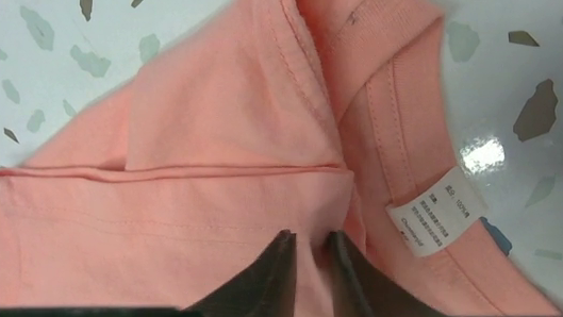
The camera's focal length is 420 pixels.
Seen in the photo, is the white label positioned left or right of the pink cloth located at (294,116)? right
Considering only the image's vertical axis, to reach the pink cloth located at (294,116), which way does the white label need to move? up
